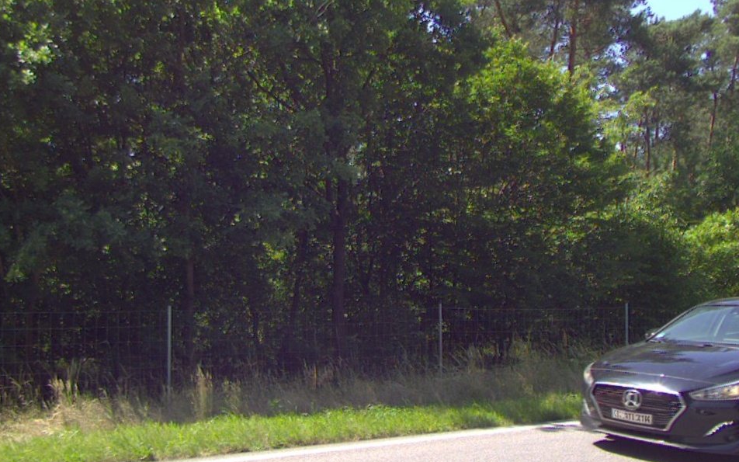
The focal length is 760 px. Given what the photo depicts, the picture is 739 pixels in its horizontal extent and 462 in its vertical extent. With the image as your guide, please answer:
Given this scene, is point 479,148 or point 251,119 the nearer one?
point 251,119

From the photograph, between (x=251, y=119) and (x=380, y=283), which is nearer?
(x=251, y=119)

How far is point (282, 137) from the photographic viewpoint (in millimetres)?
12398

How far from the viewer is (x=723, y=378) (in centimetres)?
798

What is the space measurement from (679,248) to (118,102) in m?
16.1

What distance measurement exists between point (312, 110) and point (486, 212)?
37.0ft

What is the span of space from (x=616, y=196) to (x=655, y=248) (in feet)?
5.93

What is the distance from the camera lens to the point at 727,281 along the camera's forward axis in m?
25.5

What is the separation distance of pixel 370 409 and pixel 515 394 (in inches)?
110

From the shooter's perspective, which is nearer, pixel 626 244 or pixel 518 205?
pixel 626 244

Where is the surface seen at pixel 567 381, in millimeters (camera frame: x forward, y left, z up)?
(12676, -3175, -2355)

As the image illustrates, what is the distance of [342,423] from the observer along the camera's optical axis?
776cm

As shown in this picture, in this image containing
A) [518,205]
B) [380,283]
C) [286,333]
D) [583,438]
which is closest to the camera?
[583,438]

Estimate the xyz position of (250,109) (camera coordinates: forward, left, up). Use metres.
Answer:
(13.49, 2.13, 2.05)

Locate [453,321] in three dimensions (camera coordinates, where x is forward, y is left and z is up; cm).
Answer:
(2582, -275, -292)

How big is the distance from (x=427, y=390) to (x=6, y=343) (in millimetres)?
6676

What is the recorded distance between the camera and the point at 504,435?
7.72 meters

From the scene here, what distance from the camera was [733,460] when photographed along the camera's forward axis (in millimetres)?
7015

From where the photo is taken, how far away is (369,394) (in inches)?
406

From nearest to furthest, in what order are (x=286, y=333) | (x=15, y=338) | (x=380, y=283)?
(x=15, y=338), (x=286, y=333), (x=380, y=283)

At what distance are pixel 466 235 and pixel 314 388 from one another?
1493 centimetres

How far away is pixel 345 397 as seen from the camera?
10096 millimetres

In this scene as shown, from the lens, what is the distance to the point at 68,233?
32.6 ft
